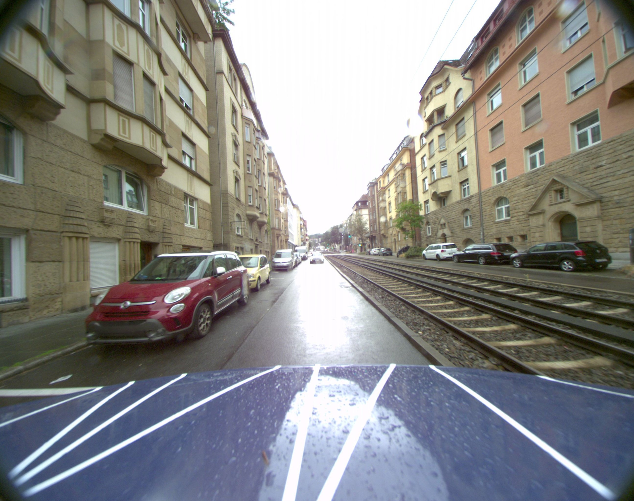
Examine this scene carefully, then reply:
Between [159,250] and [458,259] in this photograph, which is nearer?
[159,250]

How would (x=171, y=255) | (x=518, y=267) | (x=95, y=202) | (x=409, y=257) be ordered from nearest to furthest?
1. (x=95, y=202)
2. (x=171, y=255)
3. (x=518, y=267)
4. (x=409, y=257)

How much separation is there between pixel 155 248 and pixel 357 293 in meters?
8.69

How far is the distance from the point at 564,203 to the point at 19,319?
24924mm

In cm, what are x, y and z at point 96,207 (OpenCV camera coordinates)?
(-693, -142, 695)

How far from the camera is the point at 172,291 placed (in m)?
4.05

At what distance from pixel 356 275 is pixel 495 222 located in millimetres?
15676

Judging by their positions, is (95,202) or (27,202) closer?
(27,202)

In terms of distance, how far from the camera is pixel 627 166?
1149 cm

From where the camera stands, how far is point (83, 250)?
6.38 m

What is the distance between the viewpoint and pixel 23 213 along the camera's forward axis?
17.0ft

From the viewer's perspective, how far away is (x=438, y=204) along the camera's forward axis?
1156 inches

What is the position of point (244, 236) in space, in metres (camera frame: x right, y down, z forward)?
(-6.89, -1.55, 20.83)

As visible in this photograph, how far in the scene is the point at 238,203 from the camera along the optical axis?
1965 cm

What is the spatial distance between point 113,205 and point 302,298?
25.2 feet

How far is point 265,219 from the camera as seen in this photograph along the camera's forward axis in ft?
86.4

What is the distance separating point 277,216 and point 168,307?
35432 millimetres

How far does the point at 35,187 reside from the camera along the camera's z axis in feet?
17.9

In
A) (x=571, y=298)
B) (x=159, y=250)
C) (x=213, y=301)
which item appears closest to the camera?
(x=213, y=301)

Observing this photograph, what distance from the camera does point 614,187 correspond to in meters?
12.0

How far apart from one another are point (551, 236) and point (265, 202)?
26.2 metres

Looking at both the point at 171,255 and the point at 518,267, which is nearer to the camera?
the point at 171,255

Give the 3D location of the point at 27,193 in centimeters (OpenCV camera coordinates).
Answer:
(-689, -140, 528)
